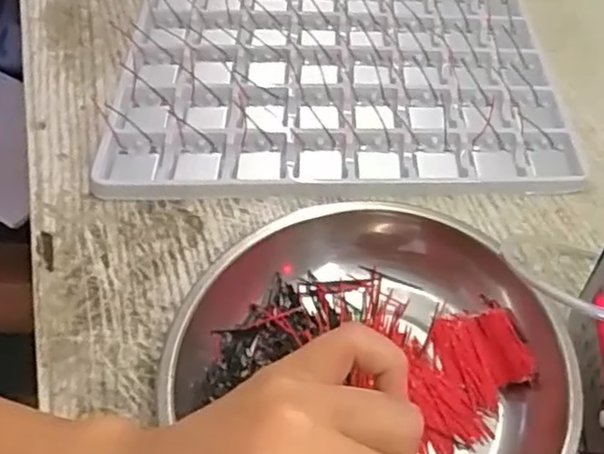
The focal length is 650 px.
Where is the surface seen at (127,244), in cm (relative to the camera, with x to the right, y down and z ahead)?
(-9.6, 0.8, 39.4)

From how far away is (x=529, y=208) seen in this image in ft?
1.307

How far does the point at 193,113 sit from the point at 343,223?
0.159 meters

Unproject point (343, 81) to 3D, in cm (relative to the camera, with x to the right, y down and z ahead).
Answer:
(3.2, -10.6, 46.2)

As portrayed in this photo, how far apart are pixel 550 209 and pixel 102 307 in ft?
0.879

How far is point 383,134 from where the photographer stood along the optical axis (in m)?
0.432

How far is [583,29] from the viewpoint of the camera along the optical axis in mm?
515

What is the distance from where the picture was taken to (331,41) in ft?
1.640

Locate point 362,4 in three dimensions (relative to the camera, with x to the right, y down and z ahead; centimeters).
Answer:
(5.2, -18.7, 52.8)

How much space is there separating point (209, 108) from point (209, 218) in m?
0.096

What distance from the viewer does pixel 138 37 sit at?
1.616 feet

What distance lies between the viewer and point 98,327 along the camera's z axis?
1.189ft

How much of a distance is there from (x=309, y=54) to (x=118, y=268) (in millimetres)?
214

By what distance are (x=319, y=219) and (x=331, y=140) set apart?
8.8 centimetres

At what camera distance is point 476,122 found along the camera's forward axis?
17.04 inches

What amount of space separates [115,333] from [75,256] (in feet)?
0.187

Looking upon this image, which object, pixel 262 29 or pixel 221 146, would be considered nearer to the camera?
pixel 221 146

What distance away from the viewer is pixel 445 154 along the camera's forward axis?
426mm

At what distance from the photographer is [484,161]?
1.398 ft
